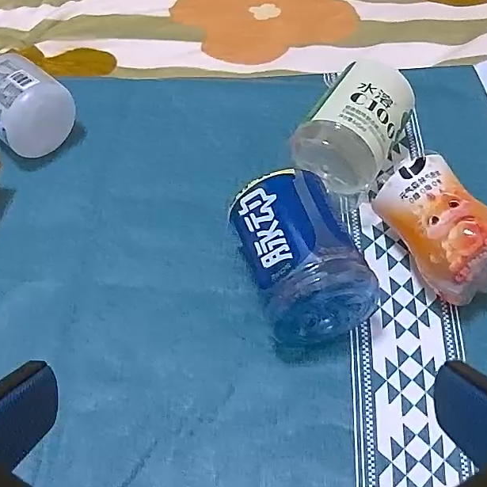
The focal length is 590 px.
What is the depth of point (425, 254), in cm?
33.3
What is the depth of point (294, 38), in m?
0.839
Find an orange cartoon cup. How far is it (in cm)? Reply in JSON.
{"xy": [450, 228], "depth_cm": 32.3}
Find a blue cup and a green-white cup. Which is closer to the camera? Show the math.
Blue cup: at (300, 256), depth: about 30.2 cm
Green-white cup: at (358, 127), depth: about 36.7 cm
Depths: 30.2 < 36.7
Closer to the camera: blue cup
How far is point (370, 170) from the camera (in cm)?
37.1
